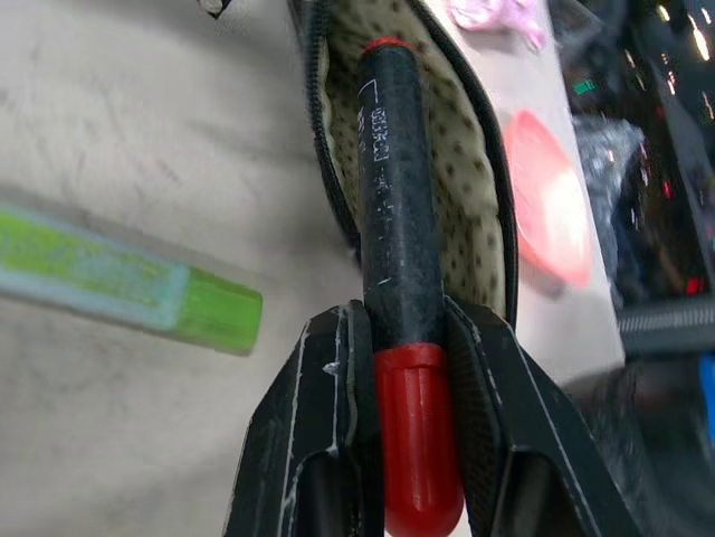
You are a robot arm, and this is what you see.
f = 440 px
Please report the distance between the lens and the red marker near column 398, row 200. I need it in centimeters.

10.5 cm

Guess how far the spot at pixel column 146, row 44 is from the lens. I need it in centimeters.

18.1 cm

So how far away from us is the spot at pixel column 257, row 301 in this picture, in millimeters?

193 mm

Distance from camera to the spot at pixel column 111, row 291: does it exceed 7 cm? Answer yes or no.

yes

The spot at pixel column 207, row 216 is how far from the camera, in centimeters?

18.5 cm

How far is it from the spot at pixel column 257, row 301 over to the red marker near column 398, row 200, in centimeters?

10.7 cm

